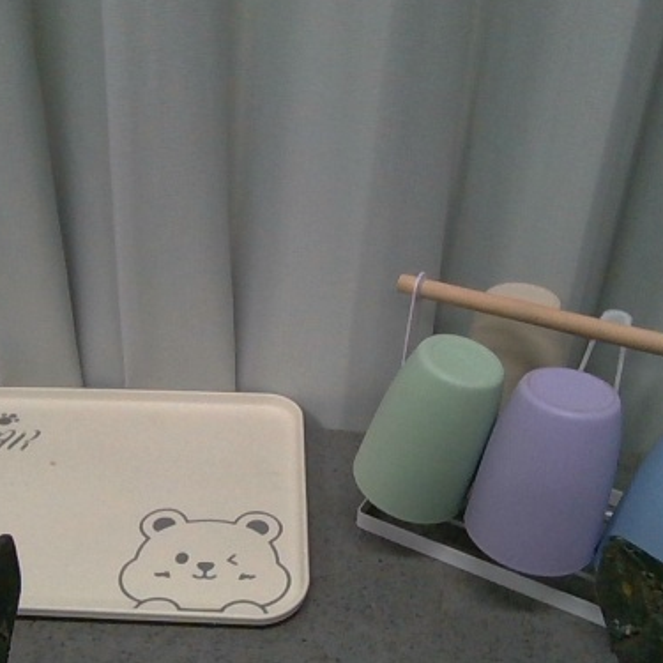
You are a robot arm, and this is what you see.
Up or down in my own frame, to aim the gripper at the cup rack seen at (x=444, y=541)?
down
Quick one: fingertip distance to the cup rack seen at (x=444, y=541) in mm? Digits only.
418
